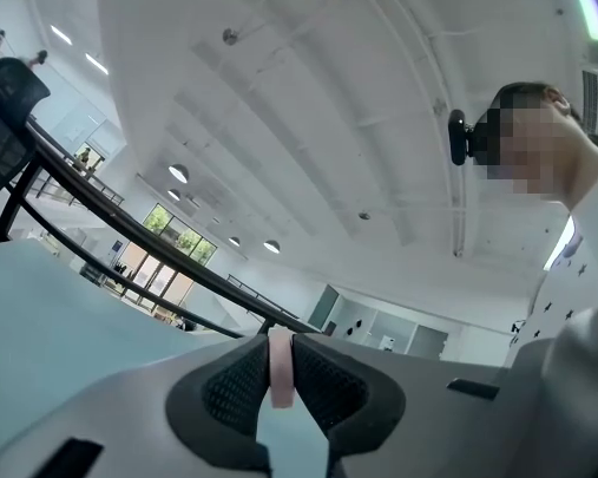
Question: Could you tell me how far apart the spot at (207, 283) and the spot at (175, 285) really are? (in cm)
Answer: 688.1 cm

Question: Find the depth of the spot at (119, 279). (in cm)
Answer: 49.7 cm

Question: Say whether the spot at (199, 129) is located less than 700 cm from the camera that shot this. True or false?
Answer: True

